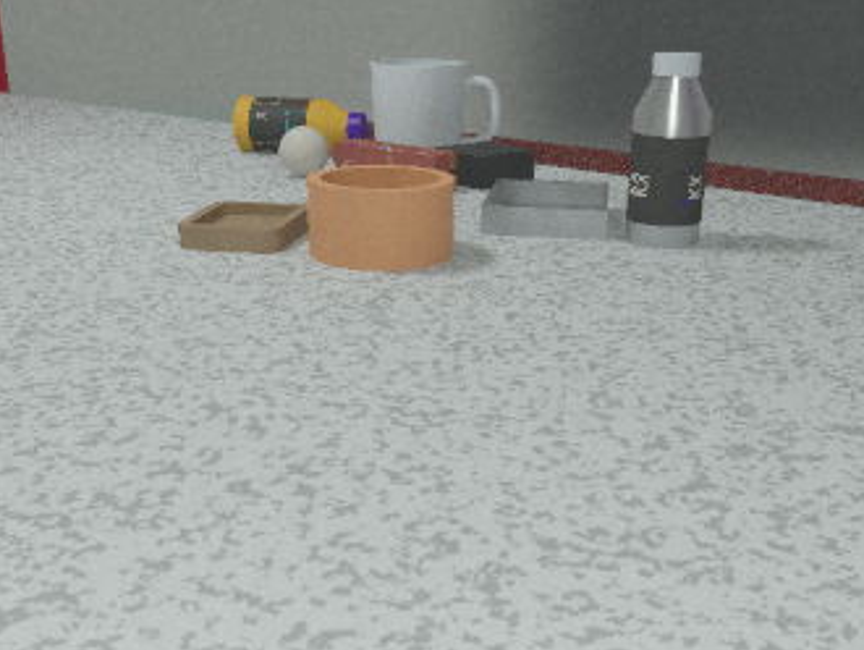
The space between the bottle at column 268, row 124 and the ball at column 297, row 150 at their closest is 71mm.
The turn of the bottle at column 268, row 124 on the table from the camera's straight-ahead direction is 77°.
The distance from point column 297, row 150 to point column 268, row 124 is 130mm.
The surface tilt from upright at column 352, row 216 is 0°.
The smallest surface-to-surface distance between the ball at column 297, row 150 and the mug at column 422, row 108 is 51mm.
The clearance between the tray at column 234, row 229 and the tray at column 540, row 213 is 119mm.
